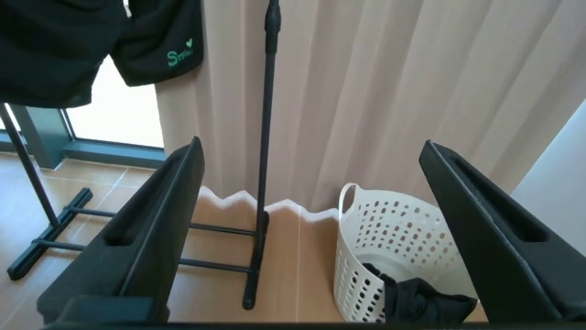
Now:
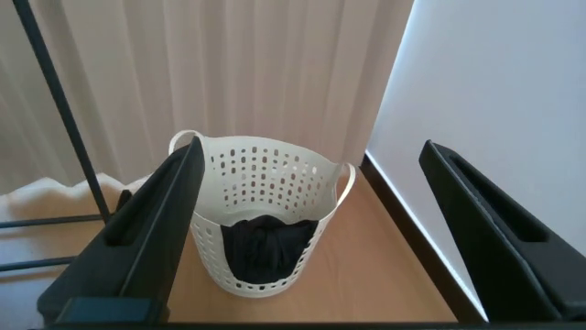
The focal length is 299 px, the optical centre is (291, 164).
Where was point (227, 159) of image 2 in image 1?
[370, 208]
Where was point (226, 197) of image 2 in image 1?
[358, 240]
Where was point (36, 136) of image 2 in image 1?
[214, 157]
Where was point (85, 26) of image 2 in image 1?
[280, 82]
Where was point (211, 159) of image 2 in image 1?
[359, 206]
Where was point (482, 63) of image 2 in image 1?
out of view
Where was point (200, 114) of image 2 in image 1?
[344, 159]
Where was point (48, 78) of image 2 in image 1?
[266, 130]
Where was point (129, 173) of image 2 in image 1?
[271, 198]
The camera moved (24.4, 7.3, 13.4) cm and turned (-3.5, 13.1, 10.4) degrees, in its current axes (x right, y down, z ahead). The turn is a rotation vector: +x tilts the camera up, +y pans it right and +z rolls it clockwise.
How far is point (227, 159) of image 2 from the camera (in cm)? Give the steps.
In image 1: (370, 208)
Lens distortion: small
With the camera's turn undone = (370, 208) rotated by (3.5, -13.1, -10.4) degrees = (305, 180)
Shift in x = 305 - 227 = 78 px
Pixels from centre = 305 - 291 = 14 px
Depth = (focal length * move right - pixels from centre * move ahead) / shift = (299 * 24.4 - 14 * 13.4) / 78 = (7295.6 - 187.6) / 78 = 7108 / 78 = 91.1 cm
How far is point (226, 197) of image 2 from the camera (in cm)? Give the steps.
In image 1: (358, 240)
Lens distortion: small
With the camera's turn undone = (358, 240) rotated by (3.5, -13.1, -10.4) degrees = (299, 212)
Shift in x = 299 - 226 = 73 px
Pixels from centre = 299 - 291 = 8 px
Depth = (focal length * move right - pixels from centre * move ahead) / shift = (299 * 24.4 - 8 * 13.4) / 73 = (7295.6 - 107.2) / 73 = 7188.4 / 73 = 98.5 cm
